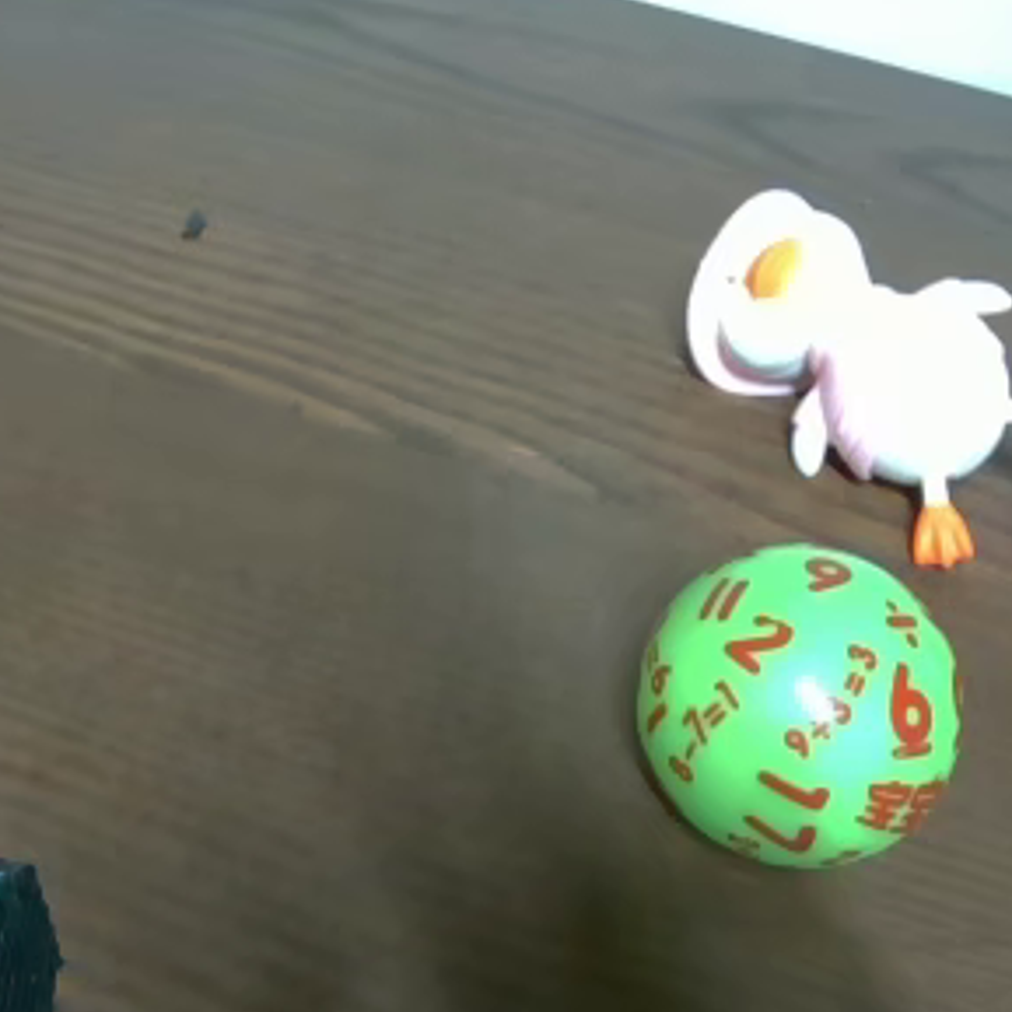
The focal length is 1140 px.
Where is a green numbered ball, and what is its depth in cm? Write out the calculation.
Location: (800, 681)
Edge pixels: (798, 548), (798, 866)
Span in the image = 866 - 548 = 318 px
Actual span: about 6.2 cm
Depth = focal length * actual span / span in the image = 1140 * 6.2 / 318 = 22.2 cm
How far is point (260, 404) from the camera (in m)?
0.326
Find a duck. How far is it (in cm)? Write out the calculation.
Location: (887, 358)
Edge pixels: (732, 216), (986, 461)
Span in the image = sqrt((986 - 732)^2 + (461 - 216)^2) = 353 px
Actual span: about 10.4 cm
Depth = focal length * actual span / span in the image = 1140 * 10.4 / 353 = 33.6 cm
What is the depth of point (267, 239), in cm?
38.1
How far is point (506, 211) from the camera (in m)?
0.416
